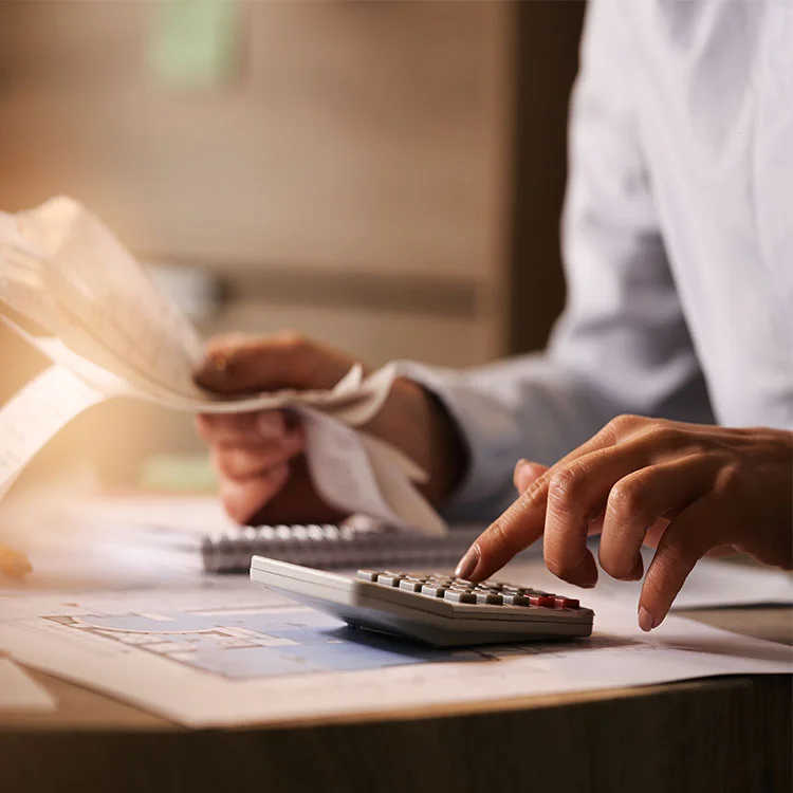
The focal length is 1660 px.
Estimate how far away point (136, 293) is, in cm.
93.4
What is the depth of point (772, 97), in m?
0.910
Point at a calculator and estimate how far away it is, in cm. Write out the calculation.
Location: (428, 604)
Edges: (251, 578), (590, 626)
Size in pixels = sqrt((590 - 251)^2 + (626 - 578)^2) = 342 px
Actual size ≈ 14.0 cm
Depth = focal length * actual size / size in pixels = 1660 * 14.0 / 342 = 68.0 cm
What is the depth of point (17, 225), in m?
0.905
